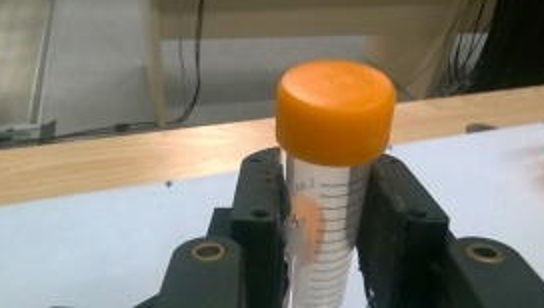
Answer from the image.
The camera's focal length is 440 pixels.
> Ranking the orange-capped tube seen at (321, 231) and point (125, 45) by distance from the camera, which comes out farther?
Point (125, 45) is deeper.
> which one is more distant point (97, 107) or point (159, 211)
I'd go with point (97, 107).
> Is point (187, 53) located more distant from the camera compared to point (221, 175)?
yes
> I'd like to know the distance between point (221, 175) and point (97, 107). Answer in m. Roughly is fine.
Close to 1.5 m.
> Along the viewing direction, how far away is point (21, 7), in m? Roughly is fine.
I'd say 2.5 m.
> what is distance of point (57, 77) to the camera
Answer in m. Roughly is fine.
Maybe 1.9 m.
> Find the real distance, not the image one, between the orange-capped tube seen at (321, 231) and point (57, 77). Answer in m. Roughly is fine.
Estimated: 2.0 m.
